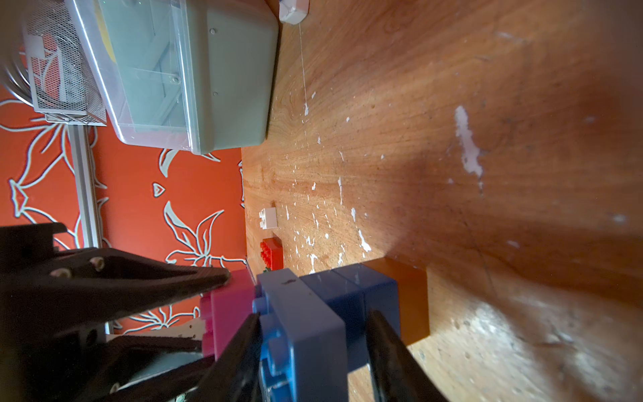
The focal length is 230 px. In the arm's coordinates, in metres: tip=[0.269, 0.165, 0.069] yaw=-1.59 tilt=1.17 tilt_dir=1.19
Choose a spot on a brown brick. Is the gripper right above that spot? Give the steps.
Brown brick: pixel (412, 299)
Going straight down, the gripper lands at: (383, 303)
Gap right in the image ≈ 0.004 m
Gap up in the image ≈ 0.002 m
Image right, in the arm's axes = (cos(yaw), sin(yaw)) = (cos(-1.59), sin(-1.59)) = (-0.019, -1.000)
Image up, in the arm's axes = (-sin(yaw), cos(yaw)) = (1.000, -0.019)
Move = gap right × image right + gap up × image up = 0.004 × (-0.019, -1.000) + 0.002 × (1.000, -0.019) = (0.002, -0.004) m
Target = tip + move = (0.269, 0.165) + (0.002, -0.004) = (0.271, 0.161) m
Distance to move = √(0.002² + (-0.004)²) = 0.004 m
Lined up (within 0.02 m)? 0.004 < 0.02, so yes
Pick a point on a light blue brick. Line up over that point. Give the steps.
Light blue brick: pixel (303, 340)
Going straight down, the gripper lands at: (383, 303)
Gap right in the image ≈ 0.021 m (measured in the arm's xy plane; from this camera angle, the point appears left of the landing spot)
Gap up in the image ≈ 0.012 m (measured in the arm's xy plane; from this camera angle, the point appears below the landing spot)
Image right, in the arm's axes = (cos(yaw), sin(yaw)) = (cos(-1.59), sin(-1.59)) = (-0.019, -1.000)
Image up, in the arm's axes = (-sin(yaw), cos(yaw)) = (1.000, -0.019)
Move = gap right × image right + gap up × image up = 0.021 × (-0.019, -1.000) + 0.012 × (1.000, -0.019) = (0.012, -0.021) m
Target = tip + move = (0.269, 0.165) + (0.012, -0.021) = (0.281, 0.144) m
Distance to move = √(0.012² + (-0.021)²) = 0.024 m
Already lined up (within 0.02 m)? 0.024 ≥ 0.02, so no
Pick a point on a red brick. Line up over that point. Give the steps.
Red brick: pixel (273, 252)
Going straight down, the gripper lands at: (383, 303)
Gap right in the image ≈ -0.259 m
Gap up in the image ≈ -0.066 m (measured in the arm's xy plane; from this camera angle, the point appears above the landing spot)
Image right, in the arm's axes = (cos(yaw), sin(yaw)) = (cos(-1.59), sin(-1.59)) = (-0.019, -1.000)
Image up, in the arm's axes = (-sin(yaw), cos(yaw)) = (1.000, -0.019)
Move = gap right × image right + gap up × image up = -0.259 × (-0.019, -1.000) + (-0.066) × (1.000, -0.019) = (-0.061, 0.260) m
Target = tip + move = (0.269, 0.165) + (-0.061, 0.260) = (0.208, 0.425) m
Distance to move = √((-0.061)² + 0.260²) = 0.267 m
Already lined up (within 0.02 m)? 0.267 ≥ 0.02, so no
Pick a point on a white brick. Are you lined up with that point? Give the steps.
White brick: pixel (267, 218)
Going straight down, the gripper lands at: (383, 303)
Gap right in the image ≈ -0.288 m
Gap up in the image ≈ -0.021 m (measured in the arm's xy plane; from this camera angle, the point appears above the landing spot)
Image right, in the arm's axes = (cos(yaw), sin(yaw)) = (cos(-1.59), sin(-1.59)) = (-0.019, -1.000)
Image up, in the arm's axes = (-sin(yaw), cos(yaw)) = (1.000, -0.019)
Move = gap right × image right + gap up × image up = -0.288 × (-0.019, -1.000) + (-0.021) × (1.000, -0.019) = (-0.016, 0.288) m
Target = tip + move = (0.269, 0.165) + (-0.016, 0.288) = (0.253, 0.453) m
Distance to move = √((-0.016)² + 0.288²) = 0.288 m
Lined up (within 0.02 m)? 0.288 ≥ 0.02, so no
